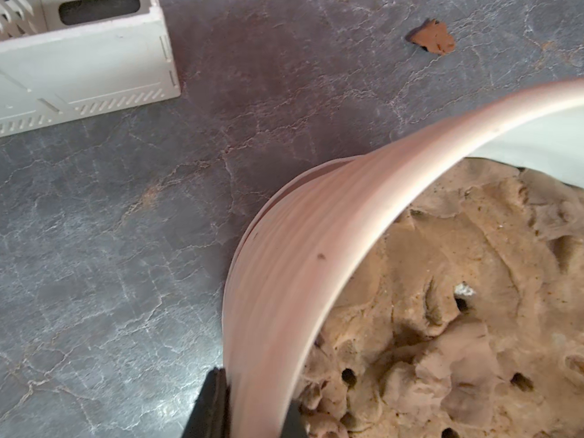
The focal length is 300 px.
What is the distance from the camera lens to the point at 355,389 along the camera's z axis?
0.433 ft

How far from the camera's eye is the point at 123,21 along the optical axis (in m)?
0.13

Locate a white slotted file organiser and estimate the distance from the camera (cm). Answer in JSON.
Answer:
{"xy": [4, 80], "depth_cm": 13.1}

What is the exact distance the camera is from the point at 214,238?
225mm

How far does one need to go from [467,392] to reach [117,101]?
0.808ft

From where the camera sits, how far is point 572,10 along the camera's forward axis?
312 mm

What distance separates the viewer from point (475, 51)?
0.938ft

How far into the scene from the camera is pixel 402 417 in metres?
0.13

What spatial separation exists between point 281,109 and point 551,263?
0.18 metres

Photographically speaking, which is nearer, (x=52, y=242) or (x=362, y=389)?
(x=362, y=389)

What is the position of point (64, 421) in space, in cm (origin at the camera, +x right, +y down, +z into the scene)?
(-16.4, 13.8, 19.7)

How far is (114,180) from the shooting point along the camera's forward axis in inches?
8.07

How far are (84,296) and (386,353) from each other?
0.659 feet

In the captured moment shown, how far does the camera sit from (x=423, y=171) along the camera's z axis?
0.234 feet

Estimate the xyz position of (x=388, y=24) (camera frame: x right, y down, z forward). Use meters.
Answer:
(0.078, -0.152, 0.264)

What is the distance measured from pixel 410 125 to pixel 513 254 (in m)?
0.15

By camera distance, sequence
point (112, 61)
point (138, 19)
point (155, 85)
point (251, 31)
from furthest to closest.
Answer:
point (251, 31)
point (155, 85)
point (112, 61)
point (138, 19)

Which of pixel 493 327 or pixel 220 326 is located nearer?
pixel 493 327
